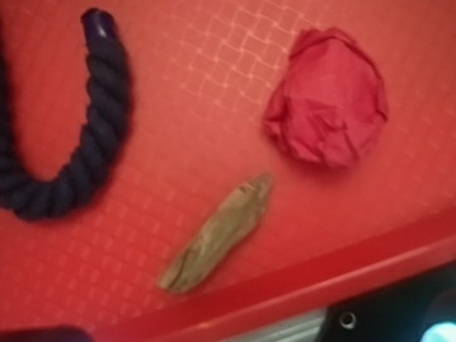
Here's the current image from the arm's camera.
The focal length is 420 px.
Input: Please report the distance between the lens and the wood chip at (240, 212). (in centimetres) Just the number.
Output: 17.3
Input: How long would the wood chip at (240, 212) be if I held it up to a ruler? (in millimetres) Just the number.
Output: 63
